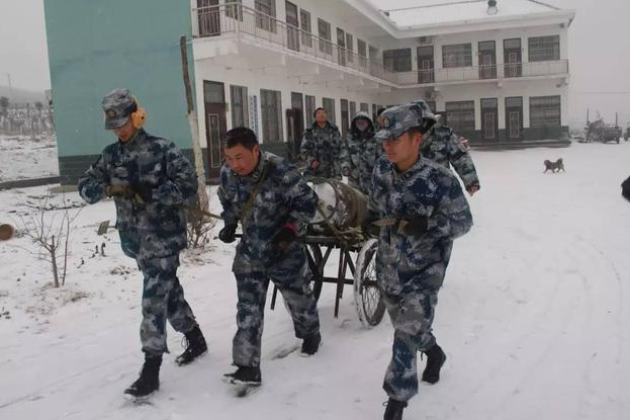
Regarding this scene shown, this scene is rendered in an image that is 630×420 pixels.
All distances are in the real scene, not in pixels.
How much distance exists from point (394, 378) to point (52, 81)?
58.5 ft

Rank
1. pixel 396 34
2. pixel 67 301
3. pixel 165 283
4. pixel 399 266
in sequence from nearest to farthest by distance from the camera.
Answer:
pixel 399 266 < pixel 165 283 < pixel 67 301 < pixel 396 34

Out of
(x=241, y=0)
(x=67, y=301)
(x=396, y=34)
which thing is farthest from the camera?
(x=396, y=34)

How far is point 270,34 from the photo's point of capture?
18888 millimetres

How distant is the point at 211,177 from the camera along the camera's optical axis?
17.1m

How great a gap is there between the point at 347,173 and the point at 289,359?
4.83 meters

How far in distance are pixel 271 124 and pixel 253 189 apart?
666 inches

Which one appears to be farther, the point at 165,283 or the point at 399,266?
the point at 165,283

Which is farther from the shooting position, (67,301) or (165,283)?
(67,301)

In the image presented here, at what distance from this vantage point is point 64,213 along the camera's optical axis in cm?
1206

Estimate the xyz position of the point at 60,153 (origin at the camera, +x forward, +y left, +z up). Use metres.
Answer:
(18.10, 7.76, 1.72)

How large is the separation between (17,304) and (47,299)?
0.87 ft

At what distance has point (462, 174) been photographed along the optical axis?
21.4 ft

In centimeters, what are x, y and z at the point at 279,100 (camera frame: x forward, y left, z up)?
(2095, 125, 386)

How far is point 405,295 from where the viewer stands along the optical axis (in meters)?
3.34

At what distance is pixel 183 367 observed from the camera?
4.29 metres

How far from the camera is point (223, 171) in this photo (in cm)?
405

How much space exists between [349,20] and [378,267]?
26.8 meters

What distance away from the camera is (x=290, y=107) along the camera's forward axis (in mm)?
21759

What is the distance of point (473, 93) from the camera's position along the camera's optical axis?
115 feet

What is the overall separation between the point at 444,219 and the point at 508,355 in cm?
162

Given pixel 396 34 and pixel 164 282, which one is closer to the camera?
pixel 164 282

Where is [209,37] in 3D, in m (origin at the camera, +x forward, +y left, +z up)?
(15.69, 2.79, 4.55)
